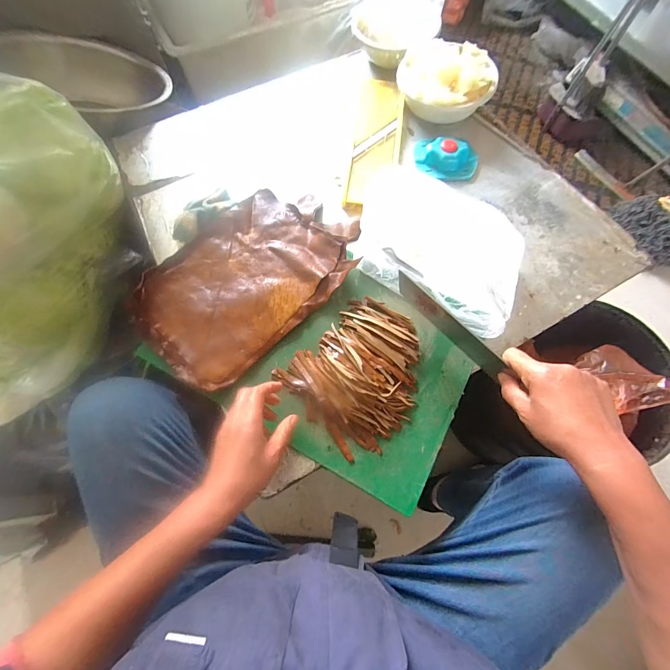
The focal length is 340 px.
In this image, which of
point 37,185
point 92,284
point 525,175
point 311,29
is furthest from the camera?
point 311,29

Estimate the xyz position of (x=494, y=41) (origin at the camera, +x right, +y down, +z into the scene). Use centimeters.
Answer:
(68.6, -126.4, 144.8)

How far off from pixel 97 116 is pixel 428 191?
67.9 cm

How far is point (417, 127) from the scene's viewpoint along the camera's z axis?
0.714 metres

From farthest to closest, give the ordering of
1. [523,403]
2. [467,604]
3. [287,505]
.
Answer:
[287,505], [467,604], [523,403]

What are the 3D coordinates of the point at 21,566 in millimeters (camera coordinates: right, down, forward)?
(-706, 521, 757)

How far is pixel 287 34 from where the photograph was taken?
1024 millimetres

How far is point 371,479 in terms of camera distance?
17.63 inches

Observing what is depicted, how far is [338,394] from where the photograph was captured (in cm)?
46.4

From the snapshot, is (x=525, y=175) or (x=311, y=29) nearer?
(x=525, y=175)

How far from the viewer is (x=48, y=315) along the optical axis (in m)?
0.493

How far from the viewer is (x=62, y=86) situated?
829mm

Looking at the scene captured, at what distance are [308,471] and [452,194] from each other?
557 mm

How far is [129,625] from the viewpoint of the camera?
27.7 centimetres

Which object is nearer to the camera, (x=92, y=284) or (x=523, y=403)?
(x=523, y=403)

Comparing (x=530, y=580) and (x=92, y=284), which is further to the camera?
(x=92, y=284)

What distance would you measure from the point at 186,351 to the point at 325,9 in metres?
1.135

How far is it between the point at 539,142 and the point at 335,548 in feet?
4.975

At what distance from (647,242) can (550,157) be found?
18.20 inches

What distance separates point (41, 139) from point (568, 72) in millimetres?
1786

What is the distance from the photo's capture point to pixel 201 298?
1.753 ft

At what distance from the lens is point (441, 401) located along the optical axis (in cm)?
48.8

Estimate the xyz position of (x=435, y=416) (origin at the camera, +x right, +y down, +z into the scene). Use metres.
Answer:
(0.143, 0.116, 0.479)
